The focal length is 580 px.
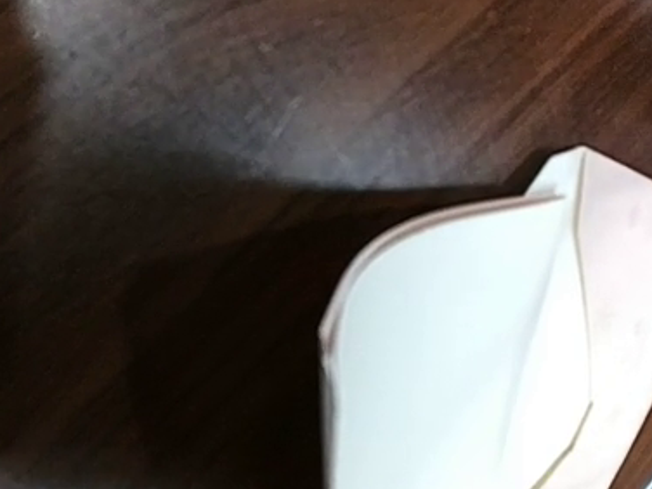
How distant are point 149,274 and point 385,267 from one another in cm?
3.5

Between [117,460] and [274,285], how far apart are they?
0.039m

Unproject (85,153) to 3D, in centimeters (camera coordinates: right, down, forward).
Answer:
(-3.1, -1.3, 7.2)

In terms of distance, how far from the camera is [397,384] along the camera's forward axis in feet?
0.329

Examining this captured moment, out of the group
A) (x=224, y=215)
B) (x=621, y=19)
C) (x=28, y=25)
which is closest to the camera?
(x=28, y=25)

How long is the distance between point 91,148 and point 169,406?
0.142 ft

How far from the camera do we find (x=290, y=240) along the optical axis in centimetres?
9.4

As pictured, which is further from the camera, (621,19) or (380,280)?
(621,19)

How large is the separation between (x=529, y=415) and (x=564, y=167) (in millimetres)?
70

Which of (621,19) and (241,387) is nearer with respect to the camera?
(241,387)

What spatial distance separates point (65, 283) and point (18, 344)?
0.011 meters

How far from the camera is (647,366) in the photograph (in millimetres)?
195

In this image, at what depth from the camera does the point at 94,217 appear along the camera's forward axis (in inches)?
2.97

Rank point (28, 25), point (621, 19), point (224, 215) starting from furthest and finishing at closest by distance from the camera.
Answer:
point (621, 19), point (224, 215), point (28, 25)

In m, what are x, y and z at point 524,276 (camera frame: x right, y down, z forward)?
(0.043, 0.006, 0.122)

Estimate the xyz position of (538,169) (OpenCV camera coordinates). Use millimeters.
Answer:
(47, -17, 123)

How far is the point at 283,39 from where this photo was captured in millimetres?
83

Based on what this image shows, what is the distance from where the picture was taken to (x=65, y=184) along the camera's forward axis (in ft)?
0.236

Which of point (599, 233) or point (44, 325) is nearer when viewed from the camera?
point (44, 325)

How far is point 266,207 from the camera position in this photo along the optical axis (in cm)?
9.0

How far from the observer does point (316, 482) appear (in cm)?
11.4

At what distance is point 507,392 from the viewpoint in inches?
5.36

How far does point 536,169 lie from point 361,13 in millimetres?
57
